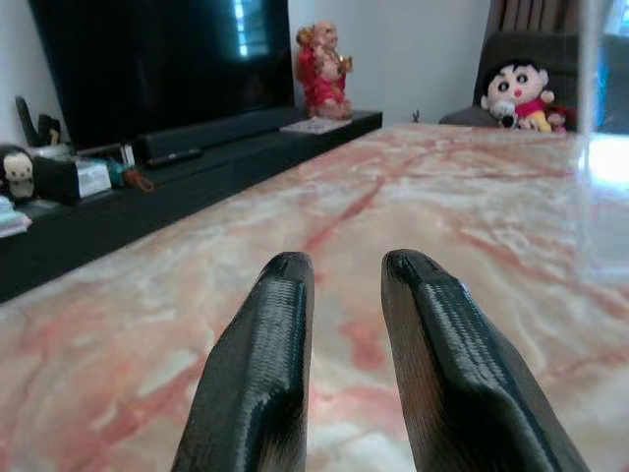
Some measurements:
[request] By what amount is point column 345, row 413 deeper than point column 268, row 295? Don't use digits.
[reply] Five inches.
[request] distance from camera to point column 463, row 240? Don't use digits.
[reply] Fourteen inches.
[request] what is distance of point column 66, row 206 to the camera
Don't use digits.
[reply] Thirty-seven inches.
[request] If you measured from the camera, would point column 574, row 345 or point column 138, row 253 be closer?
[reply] Point column 574, row 345.
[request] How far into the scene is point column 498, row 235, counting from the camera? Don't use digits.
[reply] Fourteen inches.
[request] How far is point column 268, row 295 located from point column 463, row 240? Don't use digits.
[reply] Twelve inches.
